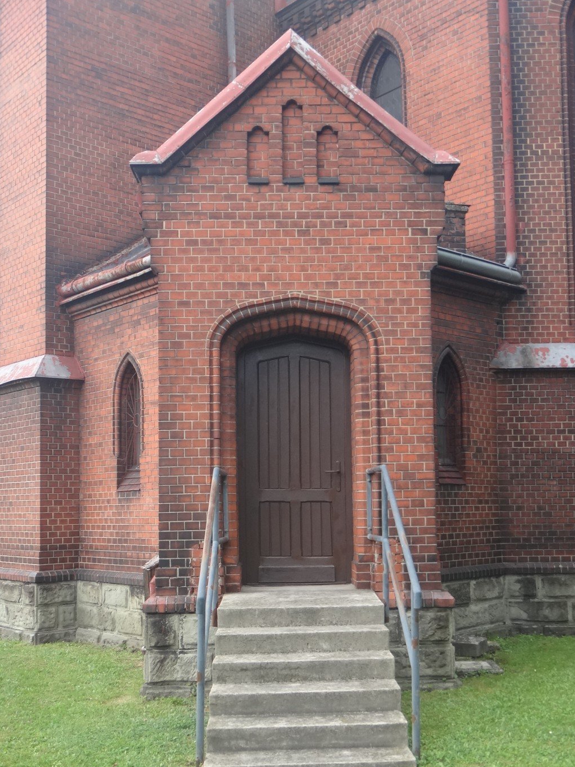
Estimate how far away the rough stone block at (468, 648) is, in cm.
851.6
